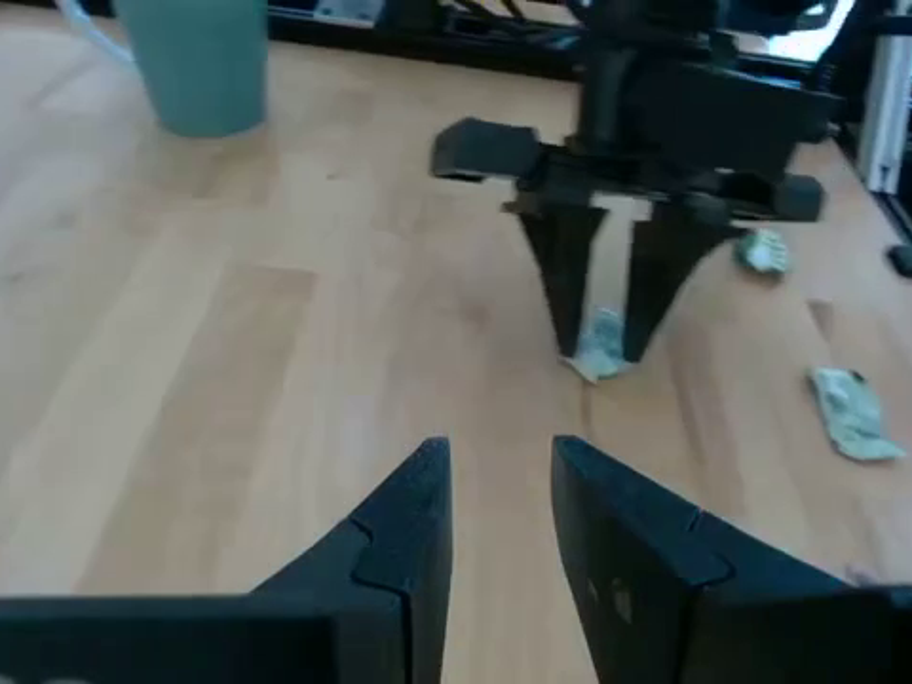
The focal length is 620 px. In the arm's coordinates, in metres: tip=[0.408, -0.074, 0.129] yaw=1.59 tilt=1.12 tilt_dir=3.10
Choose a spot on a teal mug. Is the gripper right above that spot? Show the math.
Teal mug: pixel (196, 54)
Going straight down, the gripper lands at: (418, 682)
Error right in the picture ≈ -0.151 m
Error up in the picture ≈ 0.323 m
Picture right, in the arm's axes = (cos(yaw), sin(yaw)) = (cos(1.59), sin(1.59)) = (-0.019, 1.000)
Picture up, in the arm's axes = (-sin(yaw), cos(yaw)) = (-1.000, -0.019)
Move = error right × picture right + error up × picture up = -0.151 × (-0.019, 1.000) + 0.323 × (-1.000, -0.019) = (-0.320, -0.157) m
Target = tip + move = (0.408, -0.074) + (-0.320, -0.157) = (0.088, -0.231) m
Length of the move = √((-0.320)² + (-0.157)²) = 0.356 m
Lined up (within 0.02 m)? 0.356 ≥ 0.02, so no
